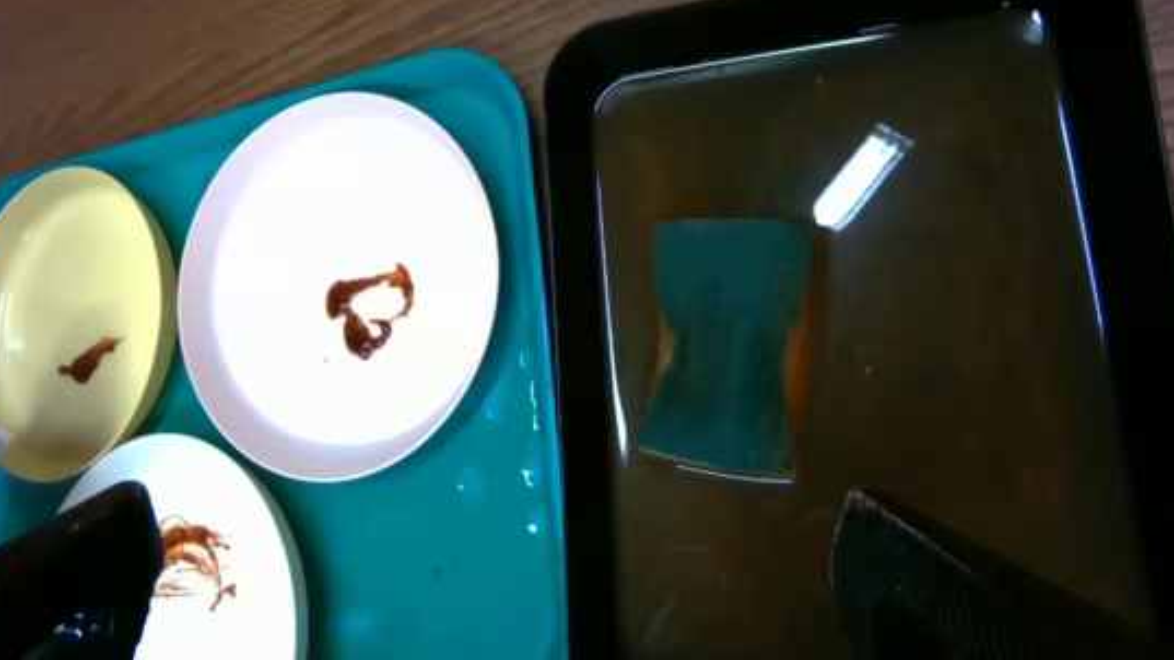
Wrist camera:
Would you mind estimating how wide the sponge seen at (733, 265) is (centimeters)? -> 5.1
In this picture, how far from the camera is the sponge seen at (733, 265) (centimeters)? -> 25.3
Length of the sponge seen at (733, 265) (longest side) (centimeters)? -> 9.0
